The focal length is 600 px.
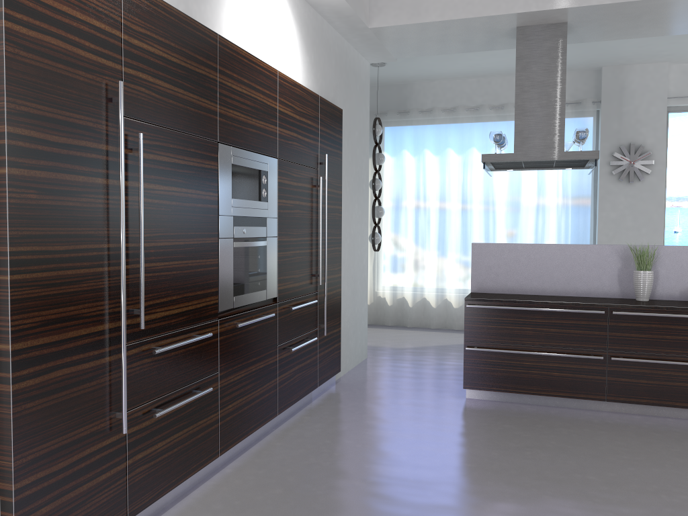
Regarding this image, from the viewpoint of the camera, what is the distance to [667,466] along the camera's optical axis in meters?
3.60

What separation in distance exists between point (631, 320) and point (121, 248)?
12.4ft

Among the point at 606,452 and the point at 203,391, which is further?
the point at 606,452

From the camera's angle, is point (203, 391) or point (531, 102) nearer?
point (203, 391)

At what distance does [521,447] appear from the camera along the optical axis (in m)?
3.89

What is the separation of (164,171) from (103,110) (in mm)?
470

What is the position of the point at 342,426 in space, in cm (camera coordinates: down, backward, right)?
(121, -429, -1)

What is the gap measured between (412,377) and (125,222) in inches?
146

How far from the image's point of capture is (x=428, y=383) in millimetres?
5502

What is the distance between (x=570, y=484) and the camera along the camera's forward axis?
3329 millimetres

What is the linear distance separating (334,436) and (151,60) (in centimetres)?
264

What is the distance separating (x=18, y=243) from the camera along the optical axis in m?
2.08

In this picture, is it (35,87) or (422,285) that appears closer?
(35,87)

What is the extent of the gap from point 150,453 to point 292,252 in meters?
1.91

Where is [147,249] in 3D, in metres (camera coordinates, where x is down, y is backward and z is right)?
(-0.04, -2.76, -0.91)

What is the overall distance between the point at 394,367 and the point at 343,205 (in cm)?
176

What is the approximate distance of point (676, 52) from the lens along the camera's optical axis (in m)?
6.96

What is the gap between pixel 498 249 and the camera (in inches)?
208

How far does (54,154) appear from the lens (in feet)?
7.30

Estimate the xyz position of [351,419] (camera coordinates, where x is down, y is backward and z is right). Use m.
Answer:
(1.20, -4.44, 0.06)

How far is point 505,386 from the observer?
16.0ft

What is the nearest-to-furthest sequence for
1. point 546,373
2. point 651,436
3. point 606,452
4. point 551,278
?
point 606,452, point 651,436, point 546,373, point 551,278

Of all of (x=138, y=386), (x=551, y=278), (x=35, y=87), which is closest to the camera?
(x=35, y=87)
